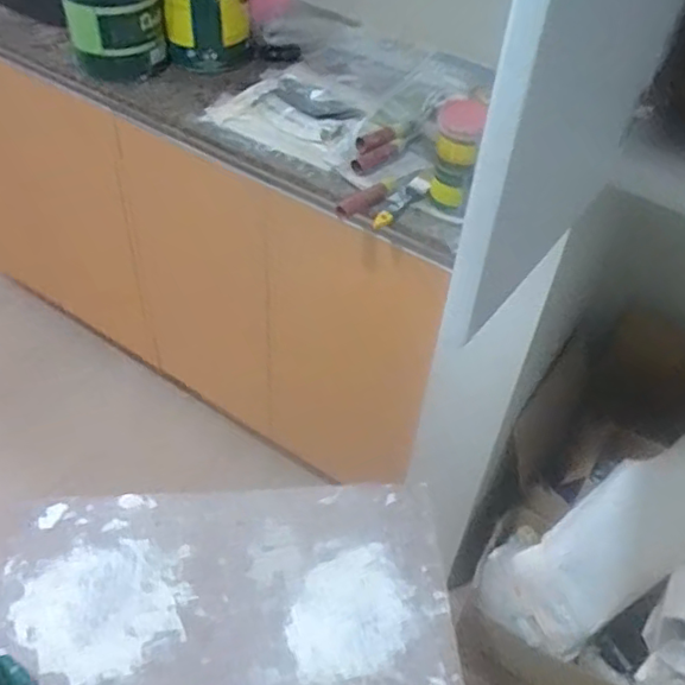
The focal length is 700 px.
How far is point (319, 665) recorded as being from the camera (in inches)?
35.09

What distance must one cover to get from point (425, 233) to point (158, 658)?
66.1 cm

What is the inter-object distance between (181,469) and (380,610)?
1.065m

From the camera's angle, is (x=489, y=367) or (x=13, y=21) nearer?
(x=489, y=367)

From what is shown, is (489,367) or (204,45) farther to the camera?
(204,45)

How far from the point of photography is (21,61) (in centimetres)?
132.1

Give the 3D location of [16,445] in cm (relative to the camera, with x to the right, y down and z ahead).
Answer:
(-89.7, 28.3, 199.5)

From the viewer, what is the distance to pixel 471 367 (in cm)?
110.2

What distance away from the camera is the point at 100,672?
2.827ft

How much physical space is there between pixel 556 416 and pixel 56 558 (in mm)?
1120

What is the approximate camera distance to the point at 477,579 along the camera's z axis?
131.6cm

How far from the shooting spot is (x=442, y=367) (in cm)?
111.5

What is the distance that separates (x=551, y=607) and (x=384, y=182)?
79.7cm

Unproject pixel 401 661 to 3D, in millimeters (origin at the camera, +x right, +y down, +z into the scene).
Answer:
(76, 401, 900)

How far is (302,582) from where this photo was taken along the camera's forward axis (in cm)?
95.7

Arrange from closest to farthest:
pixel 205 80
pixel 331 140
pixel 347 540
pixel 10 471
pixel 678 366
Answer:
pixel 347 540, pixel 331 140, pixel 205 80, pixel 678 366, pixel 10 471

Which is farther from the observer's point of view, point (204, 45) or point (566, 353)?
point (566, 353)

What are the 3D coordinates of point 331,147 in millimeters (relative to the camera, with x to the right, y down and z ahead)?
(-17, -313, 1115)

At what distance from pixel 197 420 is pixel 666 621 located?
125.3 centimetres

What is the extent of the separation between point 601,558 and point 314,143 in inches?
33.75

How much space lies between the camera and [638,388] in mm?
1540

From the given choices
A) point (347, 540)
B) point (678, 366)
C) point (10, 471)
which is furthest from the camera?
point (10, 471)

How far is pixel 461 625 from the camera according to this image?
1.456m
